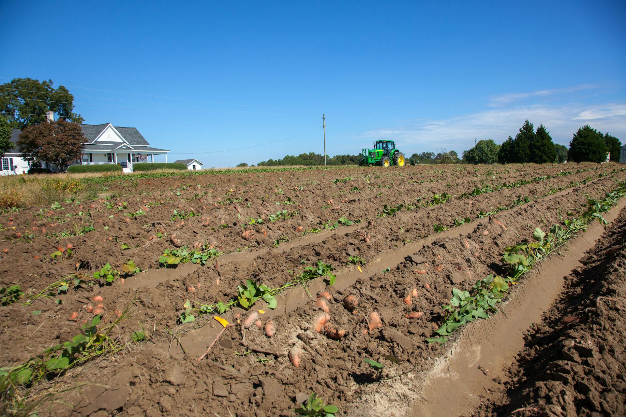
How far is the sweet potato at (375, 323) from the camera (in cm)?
337.3
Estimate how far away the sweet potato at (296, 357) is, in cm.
302.5
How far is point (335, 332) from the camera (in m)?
3.297
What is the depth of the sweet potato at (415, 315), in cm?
350.2
